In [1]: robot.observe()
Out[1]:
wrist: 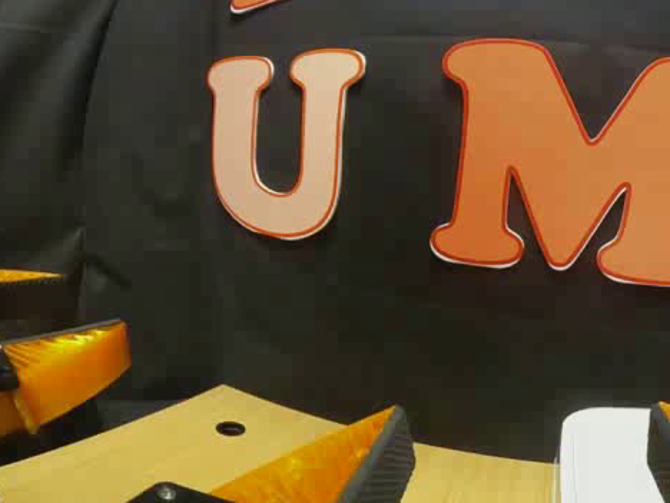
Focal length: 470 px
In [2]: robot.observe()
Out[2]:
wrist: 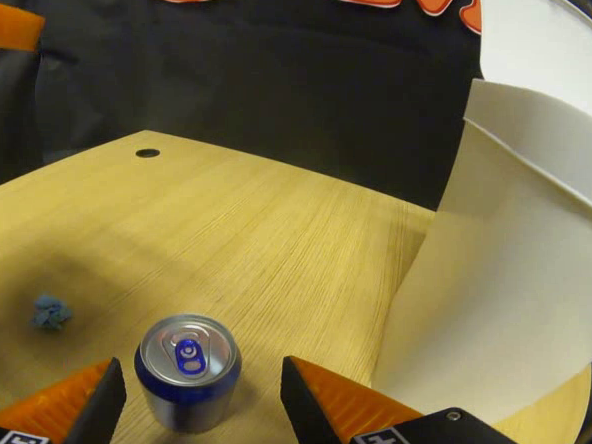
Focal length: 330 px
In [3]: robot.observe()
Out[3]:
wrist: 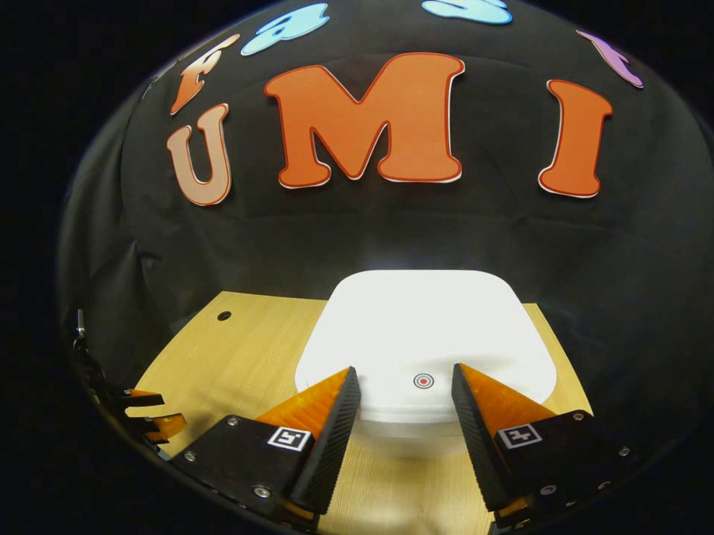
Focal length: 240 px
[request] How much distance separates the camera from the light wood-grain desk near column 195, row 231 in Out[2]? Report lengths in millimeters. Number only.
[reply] 415
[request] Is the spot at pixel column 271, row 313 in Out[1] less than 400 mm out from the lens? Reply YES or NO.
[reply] NO.
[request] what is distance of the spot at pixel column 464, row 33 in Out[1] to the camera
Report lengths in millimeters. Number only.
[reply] 485
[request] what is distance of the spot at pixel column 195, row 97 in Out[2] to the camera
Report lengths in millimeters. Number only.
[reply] 615
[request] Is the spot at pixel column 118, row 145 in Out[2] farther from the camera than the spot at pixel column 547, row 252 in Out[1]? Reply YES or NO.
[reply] YES.
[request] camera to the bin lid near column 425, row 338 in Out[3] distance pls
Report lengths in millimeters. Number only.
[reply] 183
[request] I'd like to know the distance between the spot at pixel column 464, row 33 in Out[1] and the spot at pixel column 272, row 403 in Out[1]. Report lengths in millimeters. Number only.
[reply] 742
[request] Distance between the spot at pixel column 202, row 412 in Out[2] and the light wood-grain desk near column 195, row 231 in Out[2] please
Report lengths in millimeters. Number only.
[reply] 298
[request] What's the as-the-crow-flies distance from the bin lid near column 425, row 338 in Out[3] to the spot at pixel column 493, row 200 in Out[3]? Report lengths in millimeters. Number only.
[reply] 328
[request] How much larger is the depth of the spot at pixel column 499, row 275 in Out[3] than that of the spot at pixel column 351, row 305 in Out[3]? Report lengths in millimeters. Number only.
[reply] 236
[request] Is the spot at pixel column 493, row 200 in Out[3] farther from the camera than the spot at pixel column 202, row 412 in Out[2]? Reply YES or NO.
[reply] YES.
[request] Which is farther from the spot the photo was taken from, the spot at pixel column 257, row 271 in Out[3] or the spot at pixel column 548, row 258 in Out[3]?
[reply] spot at pixel column 257, row 271 in Out[3]
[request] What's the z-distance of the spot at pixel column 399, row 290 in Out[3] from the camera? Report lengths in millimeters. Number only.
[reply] 254
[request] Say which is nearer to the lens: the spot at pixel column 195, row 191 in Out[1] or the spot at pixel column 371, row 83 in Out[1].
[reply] spot at pixel column 371, row 83 in Out[1]
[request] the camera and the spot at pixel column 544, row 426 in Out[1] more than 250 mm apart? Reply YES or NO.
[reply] YES.
